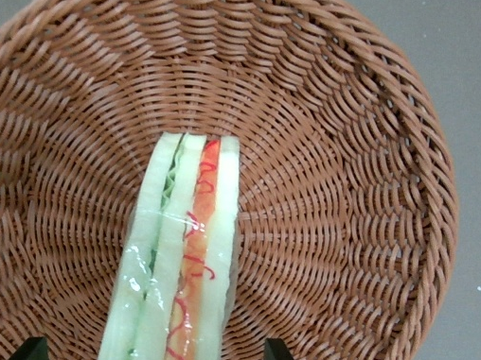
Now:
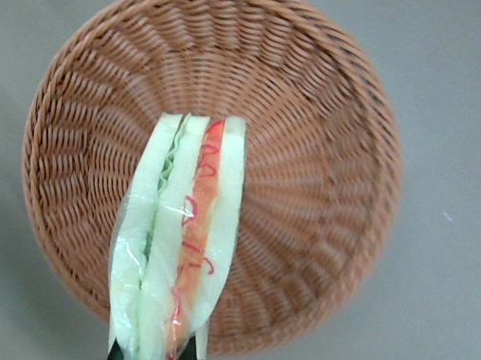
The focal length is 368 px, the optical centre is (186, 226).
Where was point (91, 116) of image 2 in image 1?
[37, 134]
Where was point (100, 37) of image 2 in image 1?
[58, 22]
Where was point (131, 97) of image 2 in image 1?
[95, 112]
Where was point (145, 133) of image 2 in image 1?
[112, 162]
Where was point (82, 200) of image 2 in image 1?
[17, 247]
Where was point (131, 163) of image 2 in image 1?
[89, 201]
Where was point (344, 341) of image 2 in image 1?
out of view
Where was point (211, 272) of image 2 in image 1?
moved
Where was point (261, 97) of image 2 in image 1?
[270, 127]
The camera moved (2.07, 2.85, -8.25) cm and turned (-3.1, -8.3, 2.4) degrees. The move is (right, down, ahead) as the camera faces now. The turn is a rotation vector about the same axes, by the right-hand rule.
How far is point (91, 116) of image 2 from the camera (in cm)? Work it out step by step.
In image 1: (37, 134)
Lens distortion: small
Without the rotation = (37, 134) rotated by (3.1, 8.3, -2.4) degrees = (90, 122)
Disparity in y = 122 − 116 = 6 px, too small to triangulate
Estimated depth ≈ 32.3 cm
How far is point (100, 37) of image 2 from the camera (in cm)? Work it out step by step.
In image 1: (58, 22)
Lens distortion: small
Without the rotation = (58, 22) rotated by (3.1, 8.3, -2.4) degrees = (104, 9)
Disparity in y = 9 − 37 = -28 px
Pixels from centre = 9 − 226 = -217 px
Depth = (focal length × move down − pixels from centre × move ahead) / disparity = (368 × 2.85 − (-217) × (-8.25)) / (-28) = (1048.8 − 1790.25) / (-28) = -741.45 / (-28) = 26.5 cm
